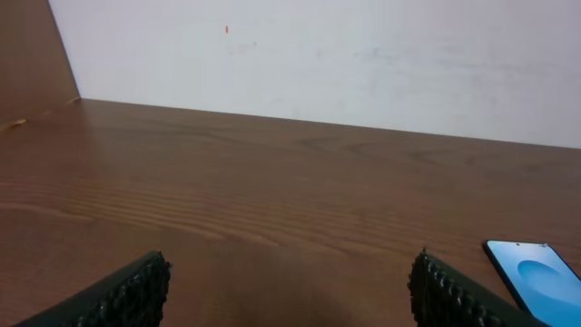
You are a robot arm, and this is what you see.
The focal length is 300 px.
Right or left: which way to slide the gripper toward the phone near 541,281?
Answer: right
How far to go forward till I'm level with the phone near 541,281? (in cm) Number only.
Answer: 14.1
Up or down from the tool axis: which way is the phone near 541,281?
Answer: down
